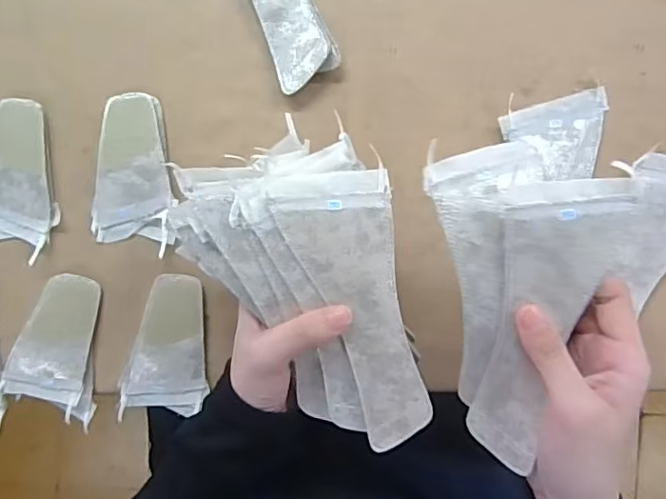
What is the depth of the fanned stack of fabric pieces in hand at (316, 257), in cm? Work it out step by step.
Edge pixels: (286, 113), (425, 426)
Physical span ~ 19.2 cm
Span in the image = sqrt((425 - 286)**2 + (426 - 113)**2) = 342 px
Focal length ~ 570 px
Depth = focal length * physical span / span in the image = 570 * 19.2 / 342 = 32.0 cm
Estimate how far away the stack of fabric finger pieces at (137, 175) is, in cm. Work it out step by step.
Edge pixels: (128, 92), (128, 238)
Physical span ~ 10.1 cm
Span in the image = 238 - 92 = 146 px
Depth = focal length * physical span / span in the image = 570 * 10.1 / 146 = 39.4 cm
